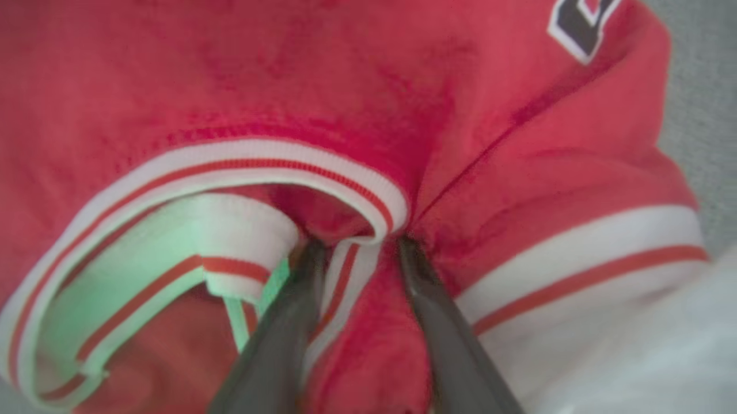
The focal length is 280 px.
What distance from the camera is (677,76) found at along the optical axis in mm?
103

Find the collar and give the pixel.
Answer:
[190,173]
